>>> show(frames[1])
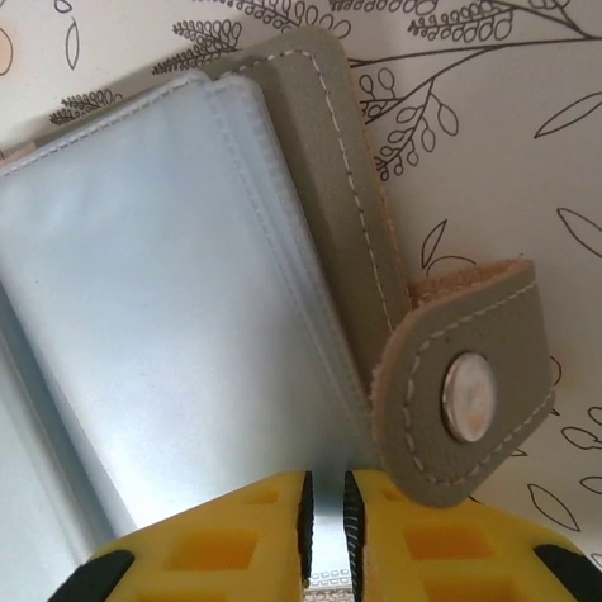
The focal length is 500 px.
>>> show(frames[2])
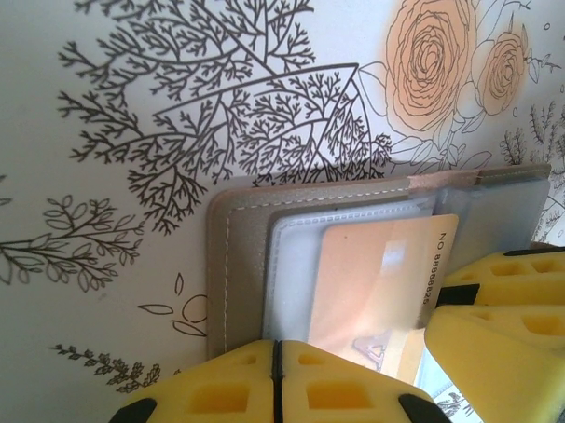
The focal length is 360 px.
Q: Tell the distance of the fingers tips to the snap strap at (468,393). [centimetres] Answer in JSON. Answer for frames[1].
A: {"estimate_cm": 4.4}
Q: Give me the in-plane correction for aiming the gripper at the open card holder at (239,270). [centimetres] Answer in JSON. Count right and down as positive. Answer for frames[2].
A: {"right_cm": -0.9, "down_cm": -2.7}
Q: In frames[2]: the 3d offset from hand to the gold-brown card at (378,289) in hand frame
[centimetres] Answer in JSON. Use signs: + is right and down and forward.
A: {"right_cm": 3.0, "down_cm": -0.9, "forward_cm": 1.7}
